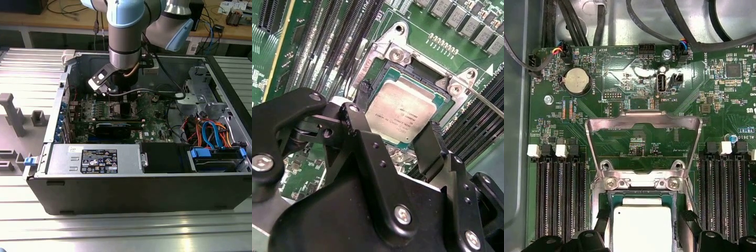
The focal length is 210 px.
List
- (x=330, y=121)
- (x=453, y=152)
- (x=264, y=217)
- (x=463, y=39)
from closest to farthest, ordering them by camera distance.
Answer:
1. (x=264, y=217)
2. (x=330, y=121)
3. (x=463, y=39)
4. (x=453, y=152)

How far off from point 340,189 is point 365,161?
0.014 metres

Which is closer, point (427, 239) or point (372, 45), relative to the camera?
point (427, 239)

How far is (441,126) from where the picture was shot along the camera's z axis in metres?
0.159

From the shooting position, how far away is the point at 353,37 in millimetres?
124

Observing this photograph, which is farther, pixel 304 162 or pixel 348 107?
pixel 304 162

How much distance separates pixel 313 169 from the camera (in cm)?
18.9

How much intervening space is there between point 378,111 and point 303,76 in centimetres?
5.5

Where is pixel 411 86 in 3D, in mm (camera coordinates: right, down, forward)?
(22, -26, 136)

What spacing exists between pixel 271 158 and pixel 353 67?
0.087 m

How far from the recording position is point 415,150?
14.9 centimetres

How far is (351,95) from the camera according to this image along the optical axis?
145mm

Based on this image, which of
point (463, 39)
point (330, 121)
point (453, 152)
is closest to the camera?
point (330, 121)

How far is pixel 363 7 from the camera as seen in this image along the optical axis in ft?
0.378

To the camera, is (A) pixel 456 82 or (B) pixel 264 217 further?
(A) pixel 456 82

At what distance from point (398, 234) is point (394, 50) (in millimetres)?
100

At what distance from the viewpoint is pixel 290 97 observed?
3.72 inches

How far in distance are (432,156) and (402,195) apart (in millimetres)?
64

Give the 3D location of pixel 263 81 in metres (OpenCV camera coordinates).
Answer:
(-0.078, -0.031, 0.142)

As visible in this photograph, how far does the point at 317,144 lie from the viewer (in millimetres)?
172

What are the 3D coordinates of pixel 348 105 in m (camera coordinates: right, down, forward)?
(-0.016, -0.011, 0.115)

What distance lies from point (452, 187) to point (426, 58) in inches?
3.11

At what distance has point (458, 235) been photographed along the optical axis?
2.60 inches
